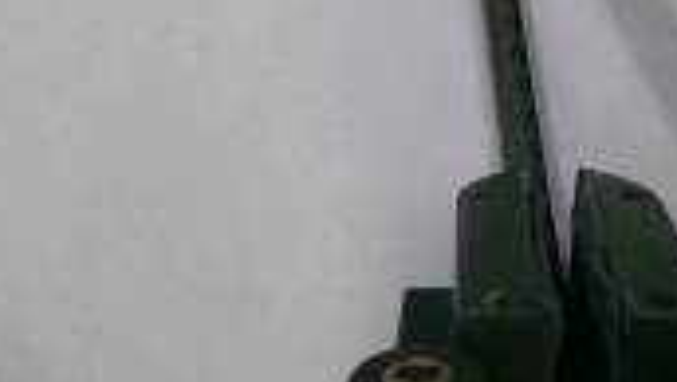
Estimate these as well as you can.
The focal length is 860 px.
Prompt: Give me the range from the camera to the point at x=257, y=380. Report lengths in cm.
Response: 11.2 centimetres.

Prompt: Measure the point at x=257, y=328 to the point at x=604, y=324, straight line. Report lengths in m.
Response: 0.052 metres.

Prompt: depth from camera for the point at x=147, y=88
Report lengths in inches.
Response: 5.1 inches.

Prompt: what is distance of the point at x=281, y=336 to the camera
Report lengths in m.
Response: 0.114 metres.

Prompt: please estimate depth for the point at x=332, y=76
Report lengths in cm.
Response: 12.6 centimetres.

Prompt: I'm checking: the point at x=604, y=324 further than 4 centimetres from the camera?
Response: Yes.

